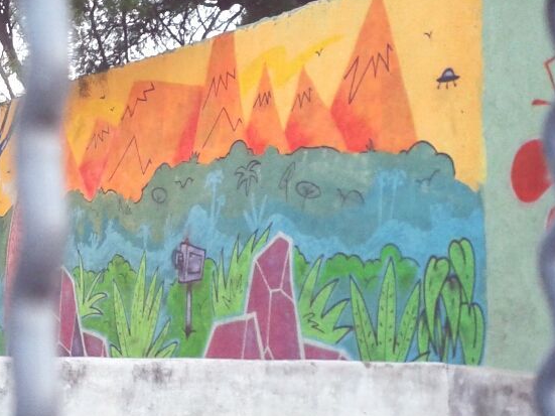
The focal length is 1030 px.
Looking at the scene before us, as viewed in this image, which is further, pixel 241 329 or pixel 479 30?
pixel 241 329

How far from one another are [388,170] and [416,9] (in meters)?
1.01

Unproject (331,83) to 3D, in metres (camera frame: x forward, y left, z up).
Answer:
(6.94, -0.36, 0.83)

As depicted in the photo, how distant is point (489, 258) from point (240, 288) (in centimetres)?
211

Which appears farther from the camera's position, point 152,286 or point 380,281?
point 152,286

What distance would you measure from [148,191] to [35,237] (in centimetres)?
796

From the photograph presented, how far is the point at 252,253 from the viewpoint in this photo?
23.9 ft

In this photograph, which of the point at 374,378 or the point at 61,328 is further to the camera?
the point at 61,328

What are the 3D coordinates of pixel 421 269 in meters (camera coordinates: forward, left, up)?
(6.14, -0.85, -0.36)

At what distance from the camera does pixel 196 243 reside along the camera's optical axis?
7.78 m

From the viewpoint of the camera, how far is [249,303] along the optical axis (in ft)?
23.7

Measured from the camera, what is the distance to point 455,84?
20.2ft

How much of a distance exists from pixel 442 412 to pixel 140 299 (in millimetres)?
4328

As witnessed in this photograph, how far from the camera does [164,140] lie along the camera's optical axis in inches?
325

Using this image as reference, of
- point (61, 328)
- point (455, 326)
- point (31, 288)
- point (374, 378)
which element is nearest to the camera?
point (31, 288)

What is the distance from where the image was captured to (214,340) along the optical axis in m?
7.49

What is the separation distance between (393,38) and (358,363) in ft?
9.61

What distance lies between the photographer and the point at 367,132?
6.63 m

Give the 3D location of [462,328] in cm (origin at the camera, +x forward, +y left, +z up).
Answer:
(589, -104, -68)

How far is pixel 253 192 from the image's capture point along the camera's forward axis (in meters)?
7.38

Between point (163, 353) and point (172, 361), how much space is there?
3967mm

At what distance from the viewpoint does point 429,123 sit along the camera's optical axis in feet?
20.5

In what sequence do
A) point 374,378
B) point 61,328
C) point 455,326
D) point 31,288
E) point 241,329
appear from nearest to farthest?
1. point 31,288
2. point 374,378
3. point 455,326
4. point 241,329
5. point 61,328
